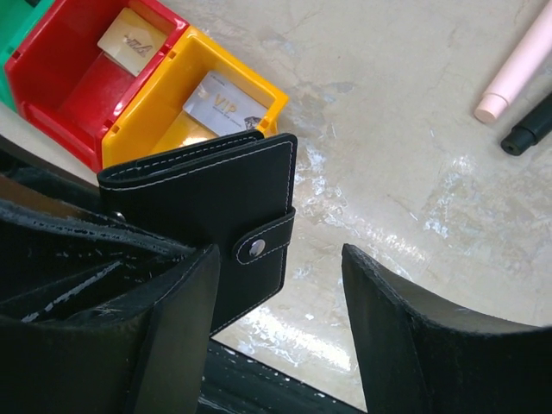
If the gripper stays put, must the yellow plastic bin at pixel x=152, y=116 move to the right to align with it? yes
To come in line with the gripper, should the red bin at pixel x=72, y=92 be moved right or left in this photo? right
Does the yellow plastic bin at pixel x=152, y=116 have to move farther from or closer to the camera to get to the card holder at pixel x=221, y=191? closer
Does a forward translation of 370 mm leave the gripper's fingertips short of the point level with the red bin at pixel x=72, y=92? no
I need the image direction: is the card holder at pixel x=221, y=191 up or down from the red bin at pixel x=72, y=92 in this shot? down
To bring the yellow plastic bin at pixel x=152, y=116 over to the card holder at pixel x=221, y=191, does the robot need to move it down or up in the image? down
